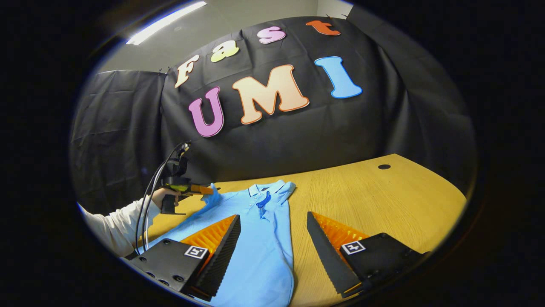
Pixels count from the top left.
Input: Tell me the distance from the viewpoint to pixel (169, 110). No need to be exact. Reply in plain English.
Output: The camera is 31 inches from pixel (169, 110).
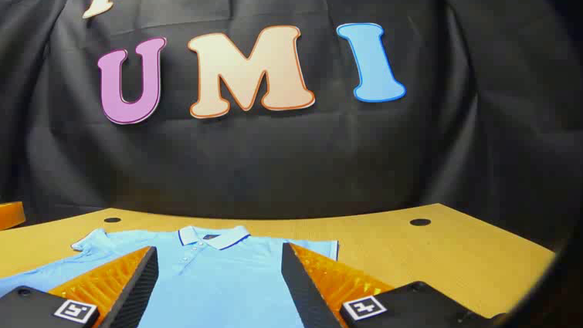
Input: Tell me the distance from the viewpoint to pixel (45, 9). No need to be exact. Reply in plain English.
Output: The camera is 18 inches from pixel (45, 9).
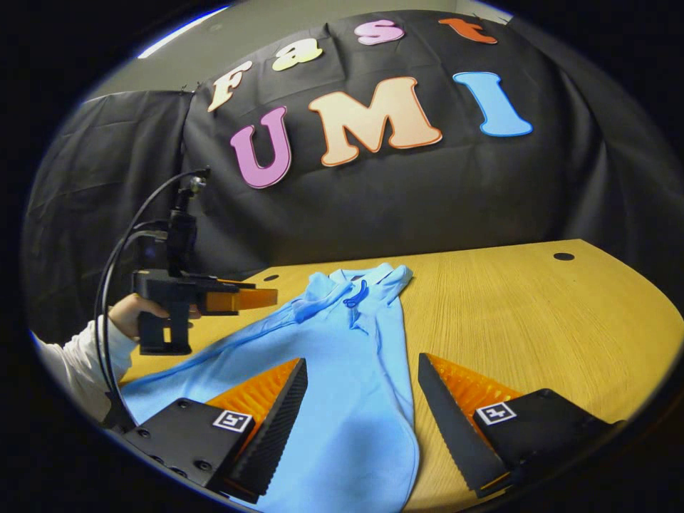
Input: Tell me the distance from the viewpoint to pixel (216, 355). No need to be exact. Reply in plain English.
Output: The camera is 12 inches from pixel (216, 355).
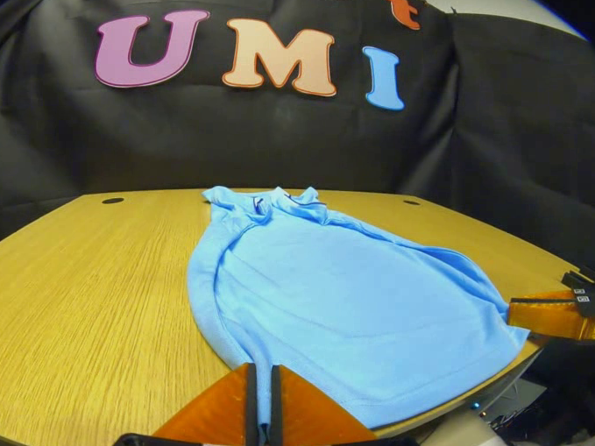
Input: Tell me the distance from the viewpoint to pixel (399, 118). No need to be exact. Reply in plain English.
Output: The camera is 34 inches from pixel (399, 118).
